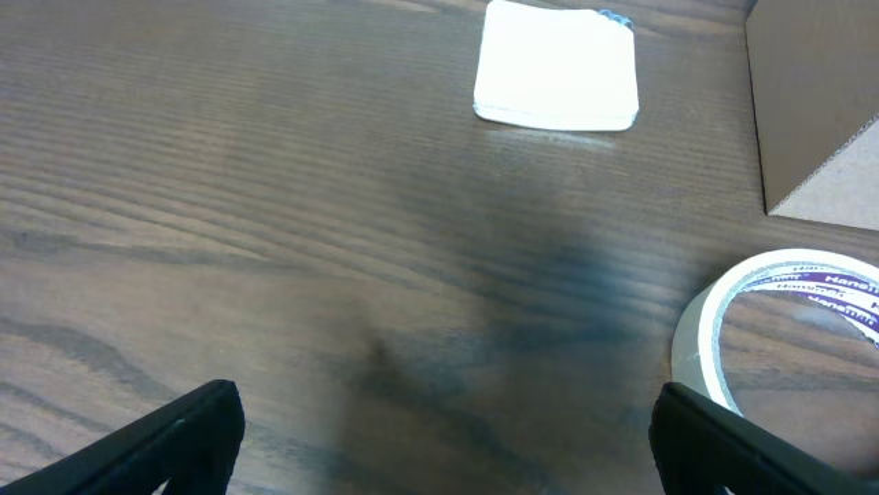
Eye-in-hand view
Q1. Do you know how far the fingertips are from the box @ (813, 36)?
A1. 8.9 inches

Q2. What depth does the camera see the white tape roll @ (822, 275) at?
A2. 6.5 inches

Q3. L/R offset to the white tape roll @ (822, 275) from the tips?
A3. right 5.6 inches

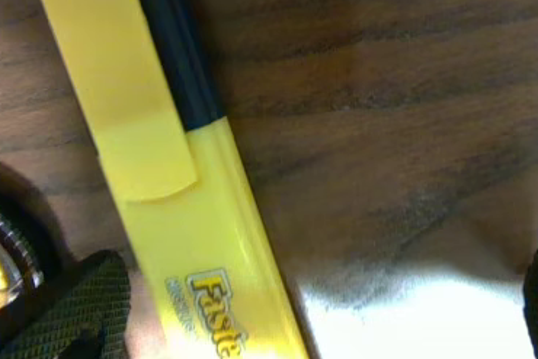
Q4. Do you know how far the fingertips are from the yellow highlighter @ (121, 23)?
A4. 2.5 inches

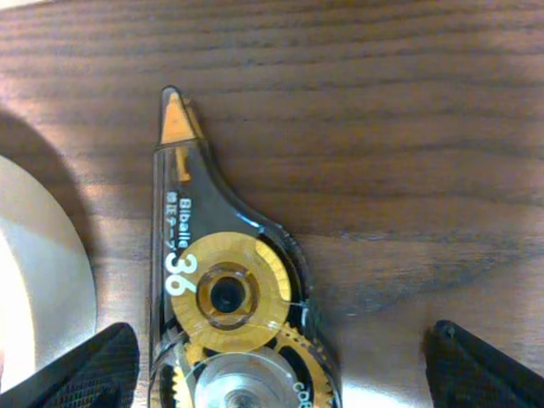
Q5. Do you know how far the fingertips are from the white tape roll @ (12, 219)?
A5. 2.7 inches

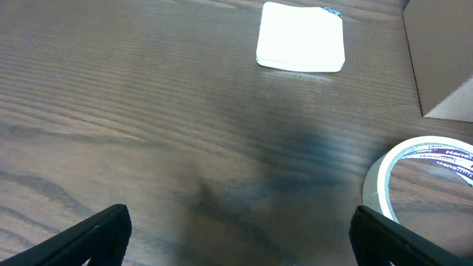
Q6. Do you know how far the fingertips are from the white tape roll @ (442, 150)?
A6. 6.3 inches

